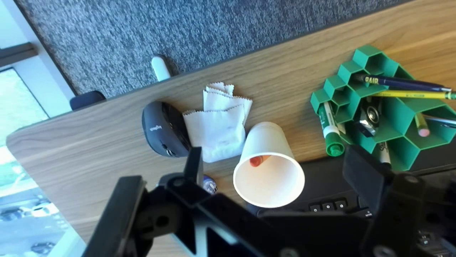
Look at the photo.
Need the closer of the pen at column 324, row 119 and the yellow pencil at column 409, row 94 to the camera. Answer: yellow pencil
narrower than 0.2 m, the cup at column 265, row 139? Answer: yes
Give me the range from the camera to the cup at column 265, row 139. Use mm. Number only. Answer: 347
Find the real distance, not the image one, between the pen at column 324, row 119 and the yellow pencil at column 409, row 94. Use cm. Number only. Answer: 9.1
